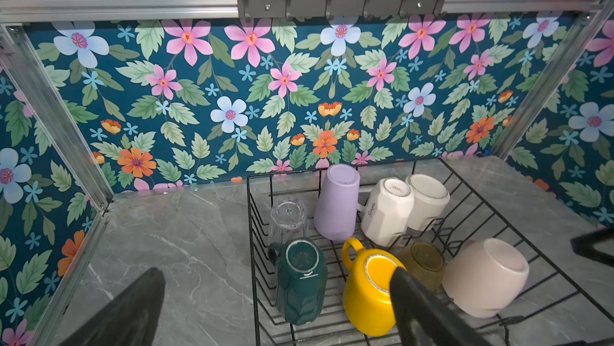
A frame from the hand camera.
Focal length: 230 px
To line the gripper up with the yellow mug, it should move 11.6 cm to the right and 21.5 cm down.
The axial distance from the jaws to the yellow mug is 12.6 cm.
